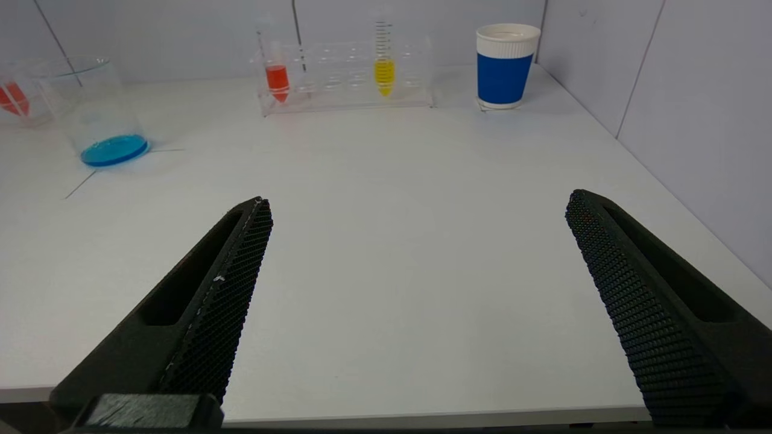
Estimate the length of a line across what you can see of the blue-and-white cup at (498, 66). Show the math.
Actual size ≈ 6.3 cm
Edges: (477, 66), (529, 66)
Apparent size = 529 − 477 = 52 px
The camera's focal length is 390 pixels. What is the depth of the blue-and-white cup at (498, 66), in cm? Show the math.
Depth = focal length × actual size / apparent size = 390 × 6.3 / 52 = 47.2 cm
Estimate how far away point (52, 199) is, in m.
0.404
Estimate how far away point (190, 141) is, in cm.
49.4
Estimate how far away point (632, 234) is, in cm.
9.9
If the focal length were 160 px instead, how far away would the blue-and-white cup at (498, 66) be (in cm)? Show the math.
Depth = focal length × actual size / apparent size = 160 × 6.3 / 52 = 19.4 cm
